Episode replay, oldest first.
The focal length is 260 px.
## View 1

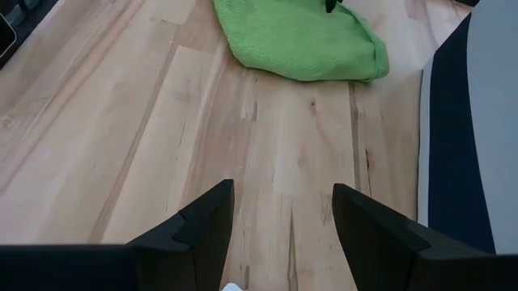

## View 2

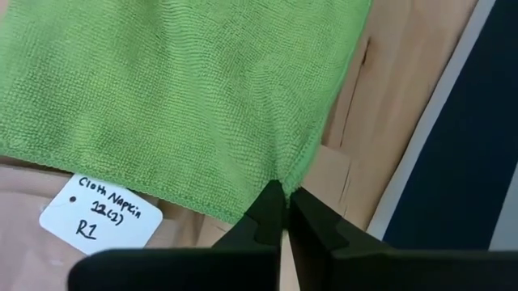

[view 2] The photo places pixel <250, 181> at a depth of 13.0 cm.
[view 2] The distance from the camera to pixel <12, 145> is 11.4 cm.
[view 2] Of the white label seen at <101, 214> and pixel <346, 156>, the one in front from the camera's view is the white label seen at <101, 214>.
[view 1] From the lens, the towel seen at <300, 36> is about 34.1 cm away.
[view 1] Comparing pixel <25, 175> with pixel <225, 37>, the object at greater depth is pixel <225, 37>.
